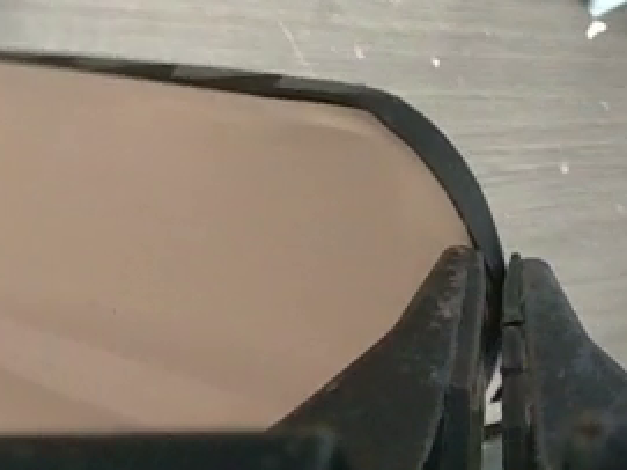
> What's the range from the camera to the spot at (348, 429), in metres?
Roughly 0.085 metres from the viewpoint.
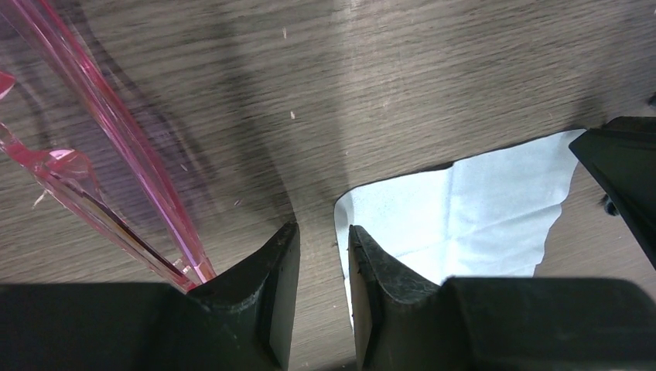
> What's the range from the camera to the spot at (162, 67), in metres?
Roughly 0.098 metres from the viewpoint.
